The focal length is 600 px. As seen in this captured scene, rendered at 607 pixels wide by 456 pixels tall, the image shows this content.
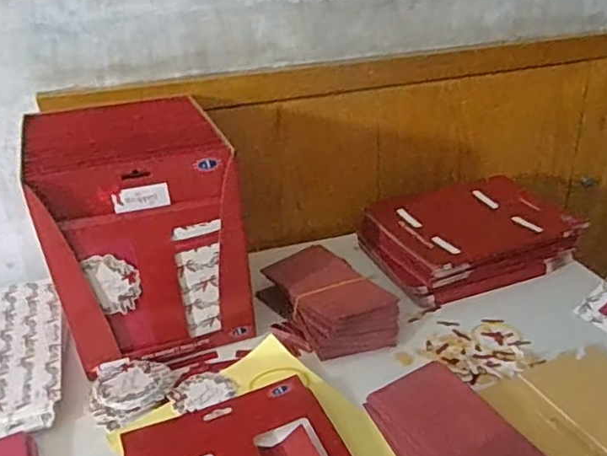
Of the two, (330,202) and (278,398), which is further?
(330,202)

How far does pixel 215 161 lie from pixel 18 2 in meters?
0.34

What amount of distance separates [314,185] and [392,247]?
0.608ft

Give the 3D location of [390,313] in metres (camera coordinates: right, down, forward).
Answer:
(0.105, 0.103, 0.706)

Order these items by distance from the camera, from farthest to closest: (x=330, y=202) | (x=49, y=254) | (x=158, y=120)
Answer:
(x=330, y=202), (x=158, y=120), (x=49, y=254)

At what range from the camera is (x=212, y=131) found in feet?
2.29

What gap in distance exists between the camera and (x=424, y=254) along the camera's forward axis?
801 mm

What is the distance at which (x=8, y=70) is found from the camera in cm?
78.8

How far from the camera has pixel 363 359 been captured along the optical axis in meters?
0.69

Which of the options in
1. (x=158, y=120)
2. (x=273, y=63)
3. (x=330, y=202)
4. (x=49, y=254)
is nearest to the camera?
(x=49, y=254)

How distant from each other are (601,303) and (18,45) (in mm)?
791

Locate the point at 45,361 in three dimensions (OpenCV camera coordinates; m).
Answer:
(-0.294, 0.154, 0.690)

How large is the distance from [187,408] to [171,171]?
0.25 meters

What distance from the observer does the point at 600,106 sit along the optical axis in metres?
1.12

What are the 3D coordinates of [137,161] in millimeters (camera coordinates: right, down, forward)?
(-168, -65, 637)

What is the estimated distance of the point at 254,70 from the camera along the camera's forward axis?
884 mm

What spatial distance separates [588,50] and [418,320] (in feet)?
2.09

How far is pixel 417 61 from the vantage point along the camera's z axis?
0.96 meters

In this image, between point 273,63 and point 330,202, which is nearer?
point 273,63

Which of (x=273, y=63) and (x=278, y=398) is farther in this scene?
(x=273, y=63)

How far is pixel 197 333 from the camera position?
70.9 centimetres

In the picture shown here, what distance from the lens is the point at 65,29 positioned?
793 millimetres

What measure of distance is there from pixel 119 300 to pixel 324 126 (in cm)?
43.5
